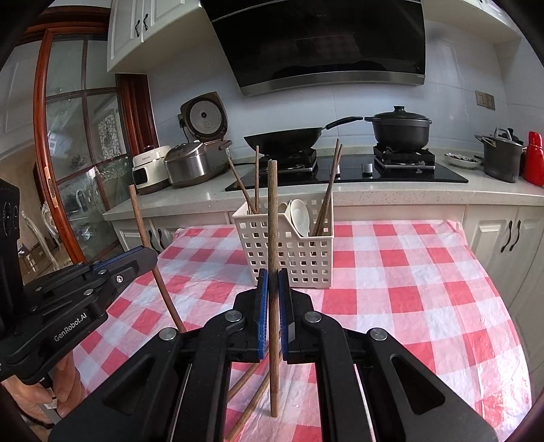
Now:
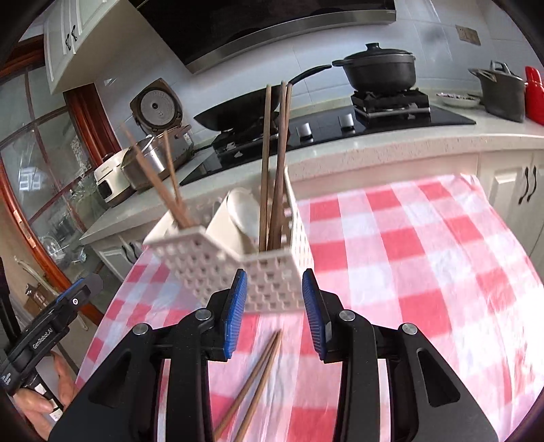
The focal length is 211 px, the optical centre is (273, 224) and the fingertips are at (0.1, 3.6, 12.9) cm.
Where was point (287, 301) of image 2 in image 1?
[317, 277]
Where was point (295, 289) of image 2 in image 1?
[326, 267]
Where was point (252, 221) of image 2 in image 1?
[302, 222]
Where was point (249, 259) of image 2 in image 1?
[304, 239]
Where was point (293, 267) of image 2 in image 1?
[330, 250]
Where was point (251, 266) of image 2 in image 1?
[304, 244]
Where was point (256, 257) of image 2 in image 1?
[309, 238]
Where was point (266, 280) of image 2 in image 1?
[310, 257]
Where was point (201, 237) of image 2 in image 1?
[281, 219]
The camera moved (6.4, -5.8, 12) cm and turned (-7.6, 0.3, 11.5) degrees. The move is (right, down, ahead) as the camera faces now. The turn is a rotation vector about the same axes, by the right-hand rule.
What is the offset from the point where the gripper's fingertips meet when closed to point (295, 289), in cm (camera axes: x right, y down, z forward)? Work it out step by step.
Same point in image 1: (326, 267)
Lens distortion: small
With the camera's turn undone = (326, 267) rotated by (7.6, -0.3, -11.5) degrees = (329, 228)
Shift in y = 228 - 289 = -61 px
Pixels from centre = 228 - 224 = 4 px
Depth = (focal length × move down - pixels from centre × move ahead) / shift = (211 × (-5.8) - 4 × 12) / (-61) = (-1223.8 - 48) / (-61) = -1271.8 / (-61) = 20.8 cm
Right of the camera ≈ 2.3 cm
Down from the camera ≈ 6.6 cm
From the fingertips = (right, down, depth) - fingertips = (2.3, 6.6, 20.8) - (0.1, 3.6, 12.9) = (2.2, 3.0, 7.9) cm
Would the fingertips close on that exact spot? no
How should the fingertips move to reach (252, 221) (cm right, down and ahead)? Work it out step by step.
Same point in image 1: (302, 222)
Lens distortion: small
With the camera's turn undone = (302, 222) rotated by (7.6, -0.3, -11.5) degrees = (297, 188)
Shift in x = 297 - 252 = 45 px
Pixels from centre = 297 - 273 = 24 px
Depth = (focal length × move right - pixels from centre × move ahead) / shift = (211 × 6.4 - 24 × 12) / 45 = (1350.4 - 288) / 45 = 1062.4 / 45 = 23.6 cm
Right of the camera = (x - centre x) × depth / focal length = (252 - 273) × 23.6 / 211 = -2.3 cm
Down from the camera = (y - centre y) × depth / focal length = (221 - 224) × 23.6 / 211 = -0.3 cm
From the fingertips = (right, down, depth) - fingertips = (-2.3, -0.3, 23.6) - (0.1, 3.6, 12.9) = (-2.4, -3.9, 10.7) cm
Would the fingertips close on that exact spot? no
